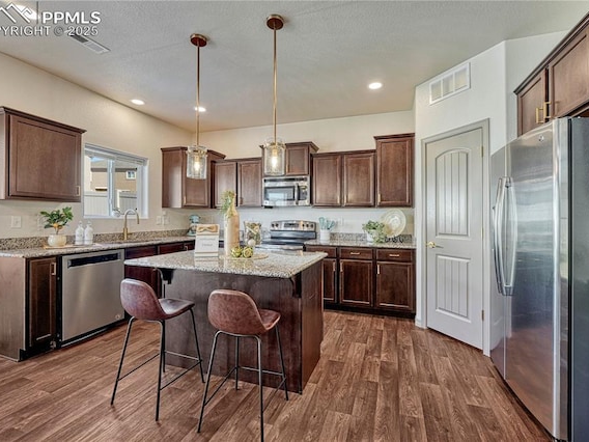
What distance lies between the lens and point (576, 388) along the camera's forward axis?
1.54 metres

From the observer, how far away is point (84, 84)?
12.0ft

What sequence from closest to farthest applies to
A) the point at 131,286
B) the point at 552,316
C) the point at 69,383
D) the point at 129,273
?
the point at 552,316, the point at 131,286, the point at 69,383, the point at 129,273

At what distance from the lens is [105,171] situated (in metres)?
4.29

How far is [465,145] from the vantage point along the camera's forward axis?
298 centimetres

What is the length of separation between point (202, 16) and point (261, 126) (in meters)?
2.93

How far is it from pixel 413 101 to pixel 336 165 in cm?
138

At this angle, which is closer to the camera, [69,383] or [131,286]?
[131,286]

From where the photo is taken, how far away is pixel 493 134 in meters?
2.69

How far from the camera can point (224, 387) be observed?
226 cm

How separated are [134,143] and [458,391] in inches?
197

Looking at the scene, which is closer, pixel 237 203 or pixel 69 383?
pixel 69 383

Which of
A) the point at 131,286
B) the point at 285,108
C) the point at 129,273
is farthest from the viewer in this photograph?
the point at 285,108

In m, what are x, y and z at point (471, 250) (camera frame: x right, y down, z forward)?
(1.80, 0.30, 2.90)

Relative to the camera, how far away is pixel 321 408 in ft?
6.55

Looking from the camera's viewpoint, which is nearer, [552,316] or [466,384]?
[552,316]

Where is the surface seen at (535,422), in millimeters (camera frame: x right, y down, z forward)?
(1539, 1286, 1811)

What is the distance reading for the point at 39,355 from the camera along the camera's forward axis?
2.81 m

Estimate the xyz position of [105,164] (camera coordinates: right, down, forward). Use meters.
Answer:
(-2.72, -0.81, 4.28)

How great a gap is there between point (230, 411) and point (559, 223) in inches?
91.3

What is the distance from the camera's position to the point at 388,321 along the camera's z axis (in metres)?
3.70

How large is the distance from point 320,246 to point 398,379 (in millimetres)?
2078

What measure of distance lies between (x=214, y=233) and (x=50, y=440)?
1.57 metres
